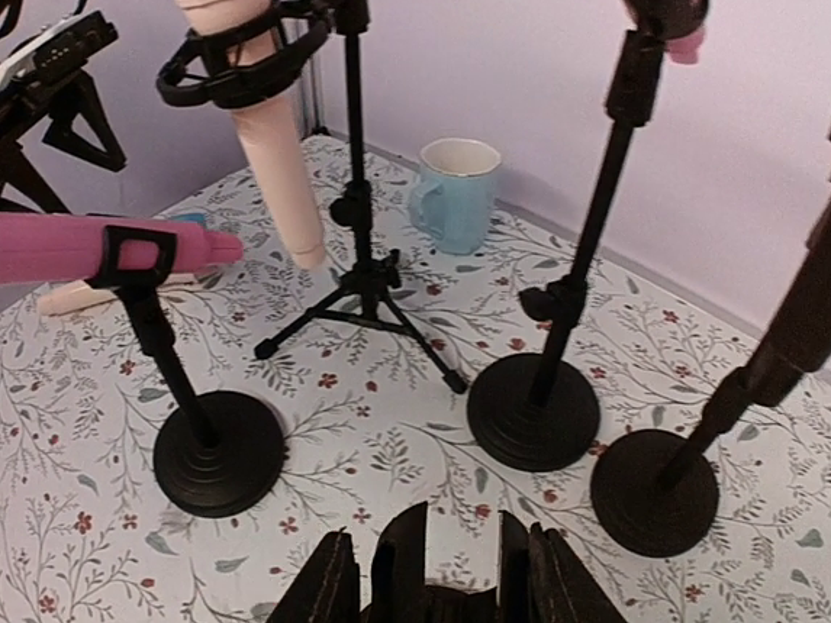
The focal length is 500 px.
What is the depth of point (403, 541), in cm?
8.7
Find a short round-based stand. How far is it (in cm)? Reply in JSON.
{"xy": [532, 438], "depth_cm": 36.8}
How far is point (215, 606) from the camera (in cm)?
27.3
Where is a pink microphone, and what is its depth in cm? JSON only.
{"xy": [18, 247], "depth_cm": 16.4}
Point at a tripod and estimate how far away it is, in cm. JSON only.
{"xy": [371, 278], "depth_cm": 41.3}
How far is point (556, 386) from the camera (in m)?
0.401
